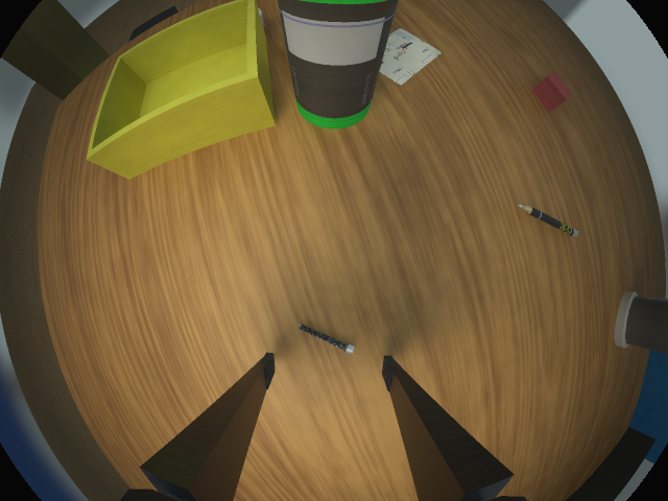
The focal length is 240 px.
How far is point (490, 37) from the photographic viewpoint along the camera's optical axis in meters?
0.182

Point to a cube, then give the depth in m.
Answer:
(549, 92), 0.156 m

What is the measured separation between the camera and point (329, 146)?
164mm

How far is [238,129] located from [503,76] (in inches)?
11.51

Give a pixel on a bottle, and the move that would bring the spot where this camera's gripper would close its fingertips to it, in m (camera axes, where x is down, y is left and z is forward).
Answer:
[335, 55], offset (-0.171, -0.004, -0.053)

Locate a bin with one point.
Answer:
(180, 74)

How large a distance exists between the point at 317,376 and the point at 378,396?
0.049m

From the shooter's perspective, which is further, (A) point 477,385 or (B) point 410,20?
(B) point 410,20

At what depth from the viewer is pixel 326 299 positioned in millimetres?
158

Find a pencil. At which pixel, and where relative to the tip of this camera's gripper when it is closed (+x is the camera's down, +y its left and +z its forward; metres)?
(549, 220), offset (-0.103, -0.204, 0.014)

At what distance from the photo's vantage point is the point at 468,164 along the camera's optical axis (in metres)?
0.167

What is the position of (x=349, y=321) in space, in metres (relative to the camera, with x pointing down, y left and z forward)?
(0.048, -0.010, 0.157)

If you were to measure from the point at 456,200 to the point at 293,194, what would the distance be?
0.399 ft

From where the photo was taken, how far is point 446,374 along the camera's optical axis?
156 mm

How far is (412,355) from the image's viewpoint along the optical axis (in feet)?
0.514

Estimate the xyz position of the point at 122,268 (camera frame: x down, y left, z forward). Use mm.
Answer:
(16, 189, 155)

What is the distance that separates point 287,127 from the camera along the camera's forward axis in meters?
0.165

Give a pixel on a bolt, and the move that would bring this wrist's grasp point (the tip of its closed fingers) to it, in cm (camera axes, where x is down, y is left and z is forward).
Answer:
(329, 339), offset (-1.6, 0.0, 0.6)

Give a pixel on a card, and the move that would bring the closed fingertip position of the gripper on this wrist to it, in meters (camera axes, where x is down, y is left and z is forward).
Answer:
[405,56], offset (-0.263, -0.073, 0.028)

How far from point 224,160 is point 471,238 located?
0.198 m

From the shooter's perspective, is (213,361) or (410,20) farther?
(410,20)

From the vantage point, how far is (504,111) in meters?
0.172
